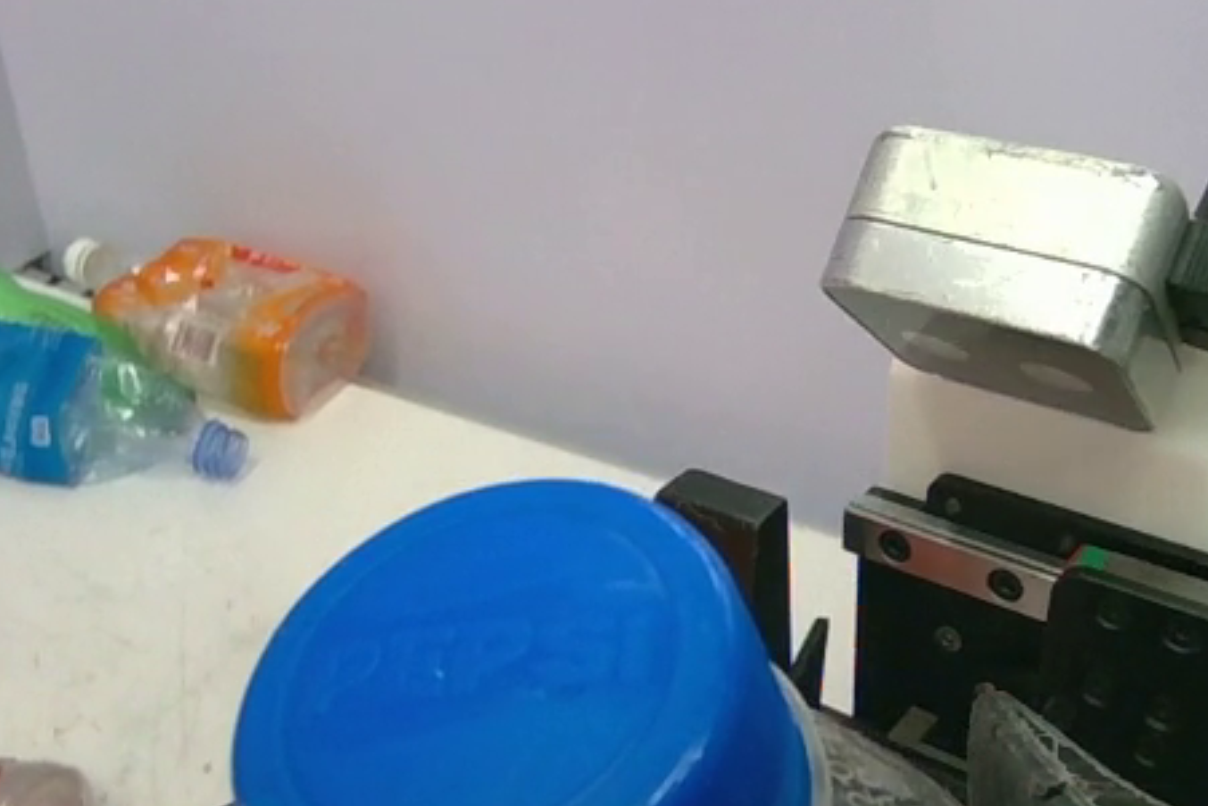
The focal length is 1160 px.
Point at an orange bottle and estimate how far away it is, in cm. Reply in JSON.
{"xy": [242, 319], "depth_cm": 72.7}
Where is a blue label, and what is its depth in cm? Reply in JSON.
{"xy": [28, 360], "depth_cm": 66.1}
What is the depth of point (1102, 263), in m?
0.138
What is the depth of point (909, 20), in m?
0.630
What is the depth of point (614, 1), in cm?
65.6
